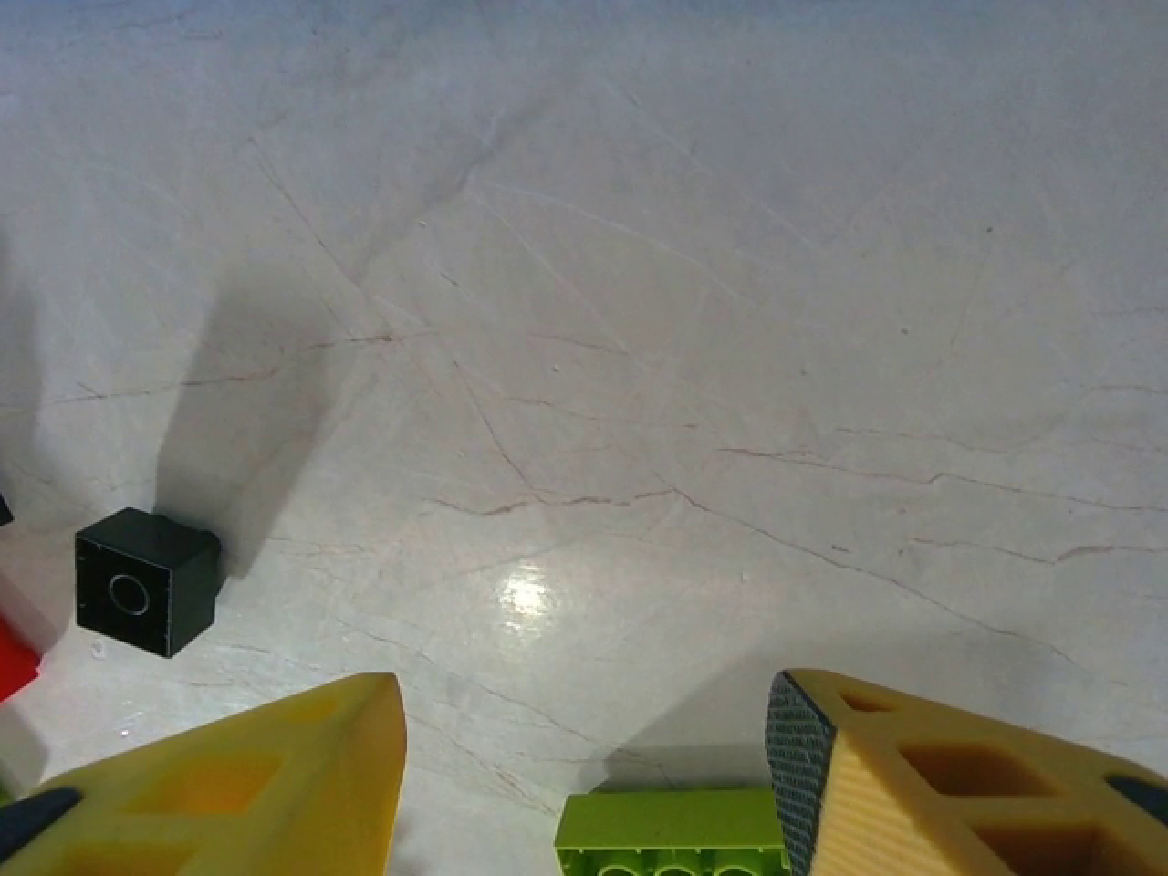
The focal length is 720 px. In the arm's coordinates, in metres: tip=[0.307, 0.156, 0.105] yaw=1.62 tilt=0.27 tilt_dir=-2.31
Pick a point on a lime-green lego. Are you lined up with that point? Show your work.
Lime-green lego: at (643, 831)
Where the gripper would land: (654, 481)
Offset right in the picture ≈ -0.001 m
Offset up in the picture ≈ -0.096 m
Picture right, in the arm's axes = (cos(yaw), sin(yaw)) = (cos(1.62), sin(1.62)) = (-0.049, 0.999)
Picture up, in the arm's axes = (-sin(yaw), cos(yaw)) = (-0.999, -0.049)
Move = offset right · picture right + offset up · picture up = -0.001 · (-0.049, 0.999) + (-0.096) · (-0.999, -0.049) = (0.096, 0.004) m
Goal = tip + move = (0.307, 0.156) + (0.096, 0.004) = (0.403, 0.160) m
Length of the move = √(0.096² + 0.004²) = 0.096 m
Lined up (within 0.02 m)? 0.096 ≥ 0.02, so no
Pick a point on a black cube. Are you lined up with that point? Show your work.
Black cube: at (148, 570)
Where the gripper would land: (654, 481)
Offset right in the picture ≈ -0.136 m
Offset up in the picture ≈ -0.026 m
Picture right, in the arm's axes = (cos(yaw), sin(yaw)) = (cos(1.62), sin(1.62)) = (-0.049, 0.999)
Picture up, in the arm's axes = (-sin(yaw), cos(yaw)) = (-0.999, -0.049)
Move = offset right · picture right + offset up · picture up = -0.136 · (-0.049, 0.999) + (-0.026) · (-0.999, -0.049) = (0.033, -0.135) m
Goal = tip + move = (0.307, 0.156) + (0.033, -0.135) = (0.340, 0.021) m
Length of the move = √(0.033² + (-0.135)²) = 0.139 m
Lined up (within 0.02 m)? 0.139 ≥ 0.02, so no
